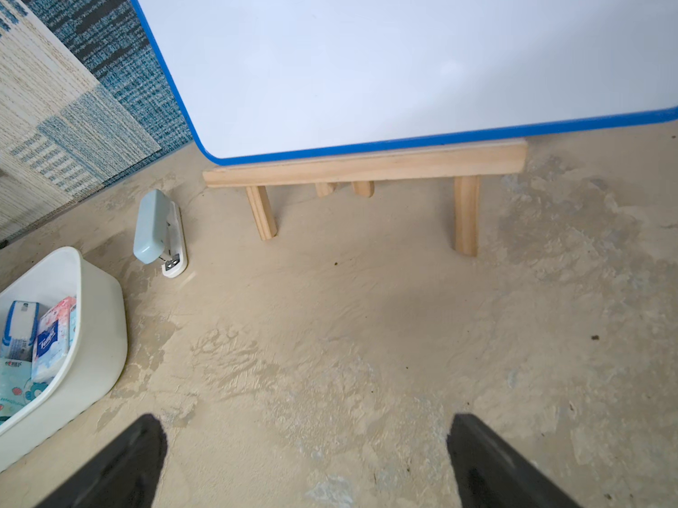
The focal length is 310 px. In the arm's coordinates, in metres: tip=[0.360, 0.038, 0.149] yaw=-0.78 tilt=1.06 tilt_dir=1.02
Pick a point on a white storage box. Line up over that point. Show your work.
White storage box: pixel (62, 277)
Going straight down, the gripper lands at: (384, 449)
Gap right in the picture: about -0.346 m
Gap up in the picture: about 0.162 m
Picture right, in the arm's axes = (cos(yaw), sin(yaw)) = (cos(-0.78), sin(-0.78)) = (0.711, -0.703)
Picture up, in the arm's axes = (-sin(yaw), cos(yaw)) = (0.703, 0.711)
Move = gap right * picture right + gap up * picture up = -0.346 * (0.711, -0.703) + 0.162 * (0.703, 0.711) = (-0.132, 0.358) m
Target = tip + move = (0.360, 0.038) + (-0.132, 0.358) = (0.228, 0.396) m
Length of the move = sqrt((-0.132)^2 + 0.358^2) = 0.382 m
Lined up already (within 0.02 m)? 0.382 >= 0.02, so no
